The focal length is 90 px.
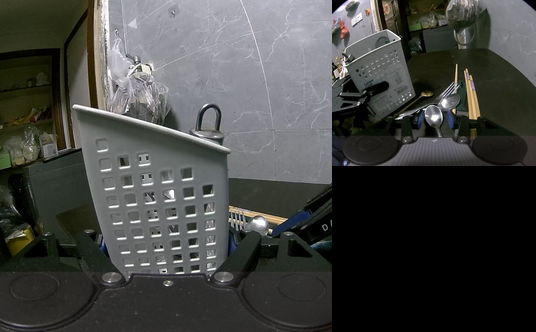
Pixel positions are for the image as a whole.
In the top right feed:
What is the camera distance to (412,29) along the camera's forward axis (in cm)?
155.8

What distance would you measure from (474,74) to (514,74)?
0.515ft

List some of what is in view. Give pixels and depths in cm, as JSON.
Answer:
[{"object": "table", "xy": [497, 79], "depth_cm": 23.8}]

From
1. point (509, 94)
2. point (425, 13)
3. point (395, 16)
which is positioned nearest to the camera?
point (509, 94)

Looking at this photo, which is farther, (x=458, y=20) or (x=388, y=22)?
(x=388, y=22)

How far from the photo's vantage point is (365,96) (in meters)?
0.122

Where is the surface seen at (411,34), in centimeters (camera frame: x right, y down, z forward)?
(-48.4, -110.9, 164.6)

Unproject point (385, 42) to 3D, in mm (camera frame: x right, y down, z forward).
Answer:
(-116, -109, 179)

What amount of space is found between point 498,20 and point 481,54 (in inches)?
8.41

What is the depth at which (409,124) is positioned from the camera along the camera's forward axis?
0.252ft

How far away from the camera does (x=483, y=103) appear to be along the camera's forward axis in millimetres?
183

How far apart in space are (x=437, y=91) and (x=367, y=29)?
0.945 metres

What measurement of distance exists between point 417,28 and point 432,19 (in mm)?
363

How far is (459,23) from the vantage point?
39.4 cm

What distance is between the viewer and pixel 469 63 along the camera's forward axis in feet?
1.112

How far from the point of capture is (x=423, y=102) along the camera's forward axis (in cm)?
21.2

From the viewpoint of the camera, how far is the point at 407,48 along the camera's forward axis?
1454 mm
